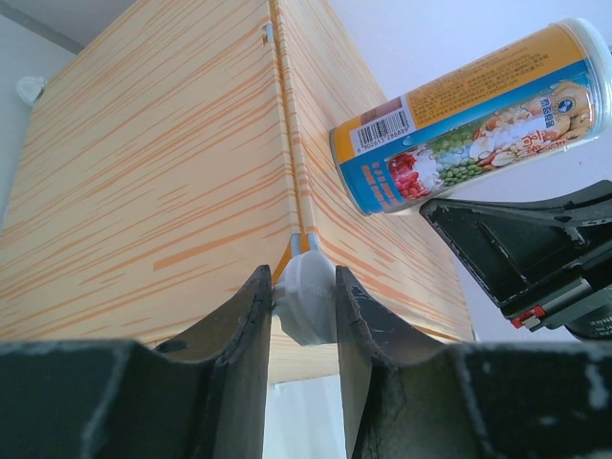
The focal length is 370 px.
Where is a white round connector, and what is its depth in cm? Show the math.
Pixel: (304, 305)
Endpoints: (303, 253), (304, 345)
Apparent size = sqrt((304 - 303)^2 + (345 - 253)^2) = 92 px
True size ≈ 3.1 cm
Distance from the camera = focal length * true size / apparent size = 370 * 3.1 / 92 = 12.5 cm
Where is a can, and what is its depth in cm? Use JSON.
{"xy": [532, 99], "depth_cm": 19.7}
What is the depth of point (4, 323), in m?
0.261
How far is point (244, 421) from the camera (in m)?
0.075
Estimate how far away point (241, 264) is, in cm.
16.5
